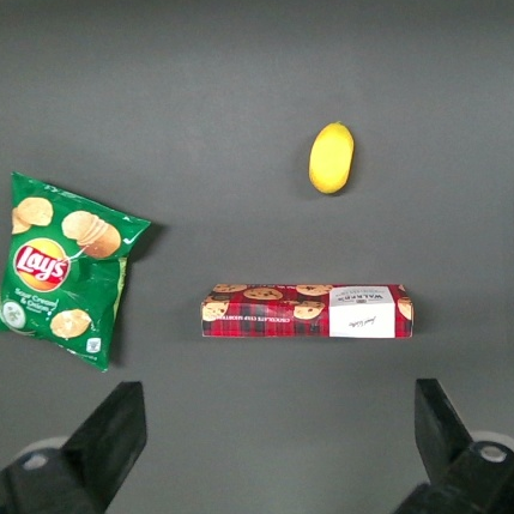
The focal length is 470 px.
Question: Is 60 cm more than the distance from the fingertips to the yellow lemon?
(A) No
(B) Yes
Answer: B

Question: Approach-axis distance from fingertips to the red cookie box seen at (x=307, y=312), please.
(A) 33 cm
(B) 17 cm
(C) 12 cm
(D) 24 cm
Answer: A

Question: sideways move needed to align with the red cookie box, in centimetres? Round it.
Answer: Right: 1 cm

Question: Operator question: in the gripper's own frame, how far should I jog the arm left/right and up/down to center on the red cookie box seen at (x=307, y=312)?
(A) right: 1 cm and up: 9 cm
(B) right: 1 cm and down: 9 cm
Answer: B

